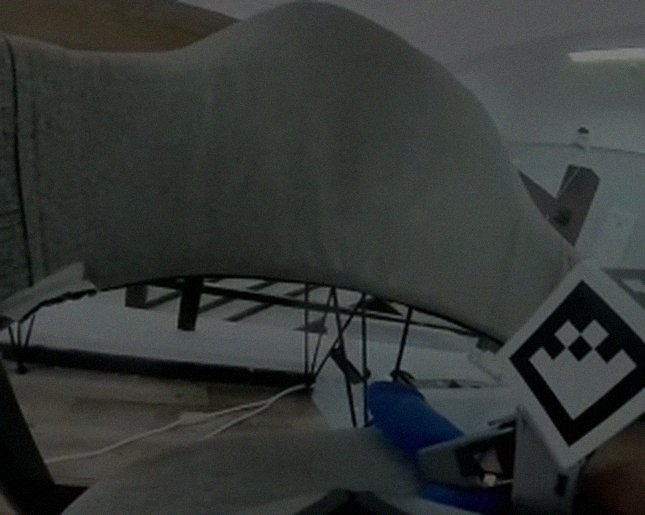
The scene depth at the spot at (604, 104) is 2806 mm.
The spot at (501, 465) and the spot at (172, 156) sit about 260 mm from each other.
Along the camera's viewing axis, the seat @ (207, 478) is 156 mm out.
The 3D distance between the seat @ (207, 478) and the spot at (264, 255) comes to 171 mm.
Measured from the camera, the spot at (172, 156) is 192 mm away.
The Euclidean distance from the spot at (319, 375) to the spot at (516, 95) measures 4243 mm.
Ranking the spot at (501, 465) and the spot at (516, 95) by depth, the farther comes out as the spot at (516, 95).
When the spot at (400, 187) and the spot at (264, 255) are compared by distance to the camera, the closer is the spot at (264, 255).
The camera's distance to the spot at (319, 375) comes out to 1011 mm.
